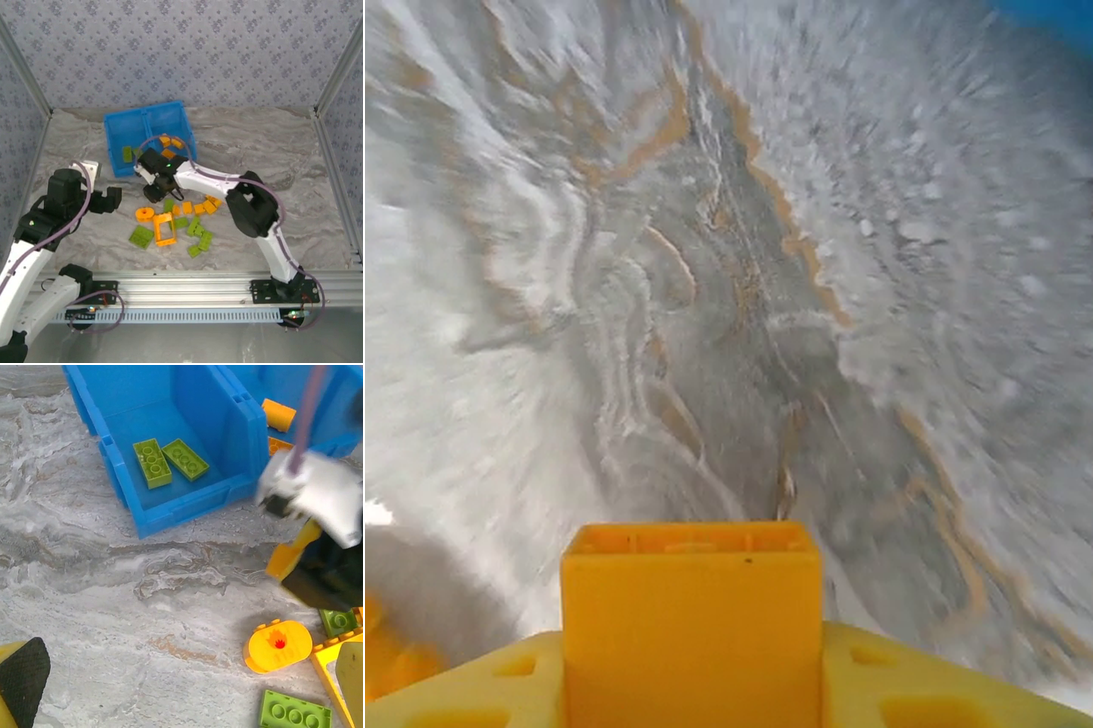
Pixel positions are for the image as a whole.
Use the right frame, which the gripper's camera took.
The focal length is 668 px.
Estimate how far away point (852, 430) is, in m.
0.12
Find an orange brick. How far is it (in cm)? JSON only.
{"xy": [690, 648], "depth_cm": 7.7}
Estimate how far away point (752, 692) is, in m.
0.08
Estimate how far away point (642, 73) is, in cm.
12.1
